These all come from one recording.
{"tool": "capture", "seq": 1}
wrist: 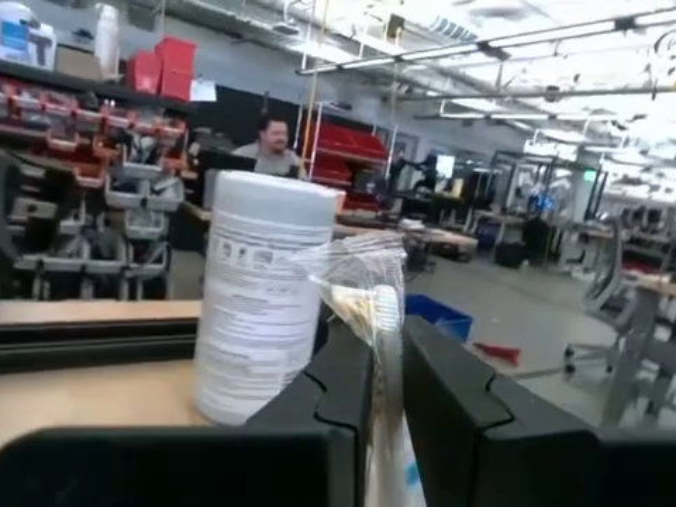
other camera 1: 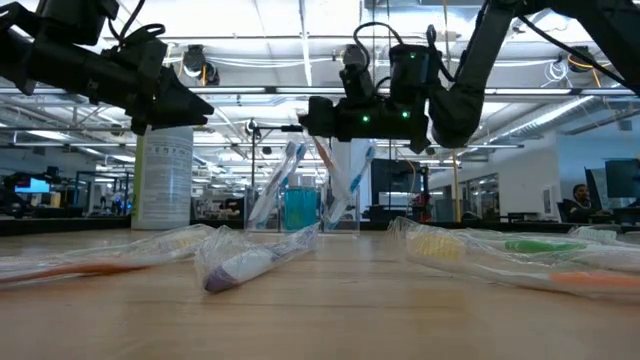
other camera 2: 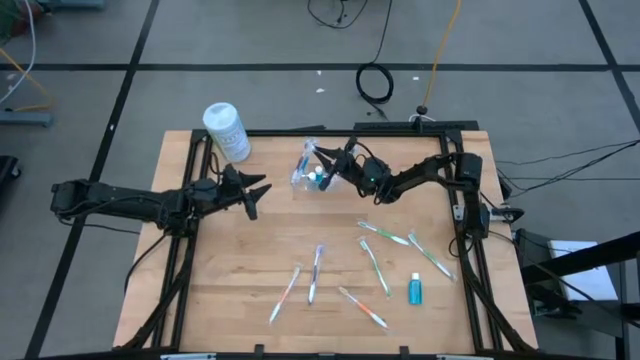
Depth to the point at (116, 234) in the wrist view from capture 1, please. The point at (116, 234) in the wrist view from capture 1 sits about 1.97 metres away.
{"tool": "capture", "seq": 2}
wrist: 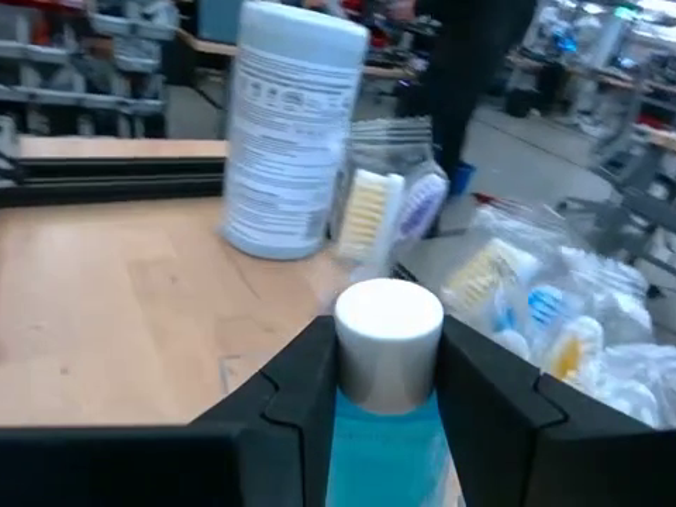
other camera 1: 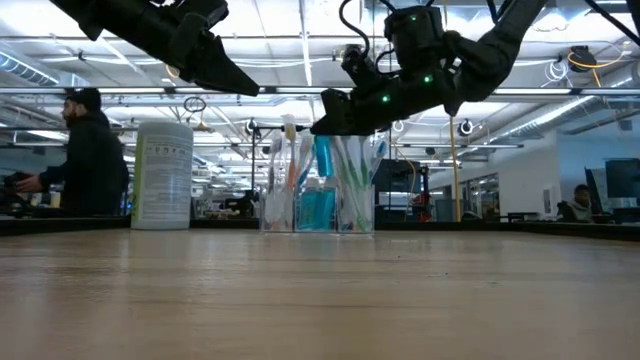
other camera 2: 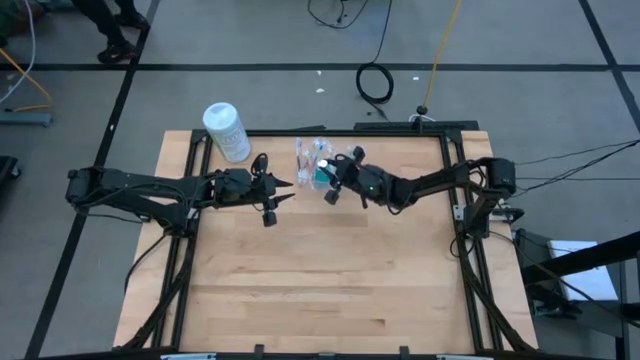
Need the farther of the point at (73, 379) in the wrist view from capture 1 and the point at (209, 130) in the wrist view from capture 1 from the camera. The point at (209, 130) in the wrist view from capture 1 is further.
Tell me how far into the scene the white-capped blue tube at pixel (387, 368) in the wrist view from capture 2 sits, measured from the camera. Its depth is about 0.09 metres.
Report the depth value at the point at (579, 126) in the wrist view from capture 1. I'd say 5.19 metres.
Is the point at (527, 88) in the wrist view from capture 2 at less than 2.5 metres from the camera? no
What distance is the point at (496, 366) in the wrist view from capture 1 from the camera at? Roughly 2.85 metres.
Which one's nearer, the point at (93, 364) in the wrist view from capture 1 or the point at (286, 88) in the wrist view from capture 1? The point at (93, 364) in the wrist view from capture 1.
